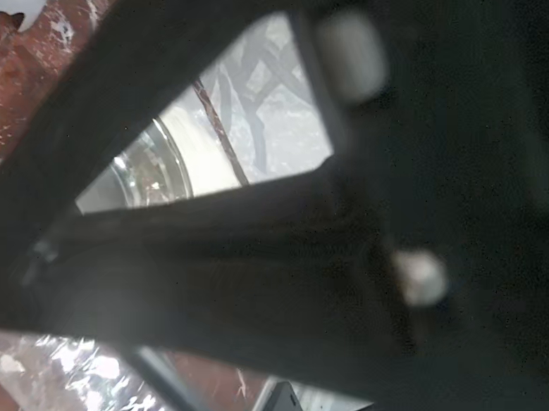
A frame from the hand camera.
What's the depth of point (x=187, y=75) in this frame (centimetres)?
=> 4.0 cm
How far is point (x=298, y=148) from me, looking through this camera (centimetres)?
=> 63.8 cm
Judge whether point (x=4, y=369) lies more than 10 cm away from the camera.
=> yes
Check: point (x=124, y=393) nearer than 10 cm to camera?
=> no
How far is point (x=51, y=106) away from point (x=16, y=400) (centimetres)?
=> 20.6 cm
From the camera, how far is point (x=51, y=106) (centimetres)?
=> 4.6 cm
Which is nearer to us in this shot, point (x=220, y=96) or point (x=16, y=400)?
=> point (x=16, y=400)
